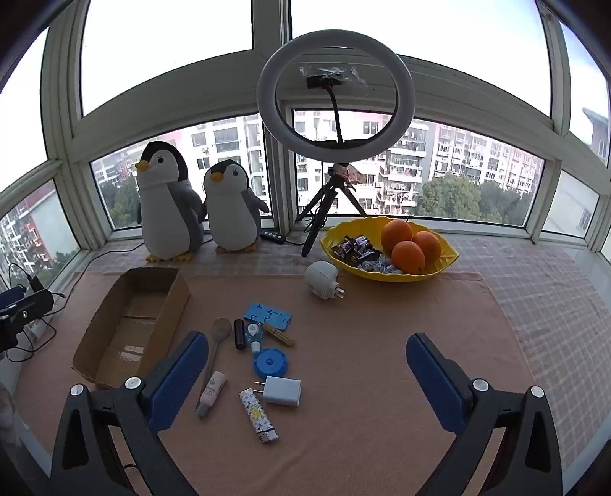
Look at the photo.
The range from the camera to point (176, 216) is 48.7 centimeters.
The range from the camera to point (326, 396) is 28.6 centimeters.
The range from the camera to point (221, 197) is 47.2 centimeters.
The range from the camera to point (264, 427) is 24.3 centimeters.
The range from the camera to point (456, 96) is 33.5 centimeters.
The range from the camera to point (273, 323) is 38.2 centimeters.
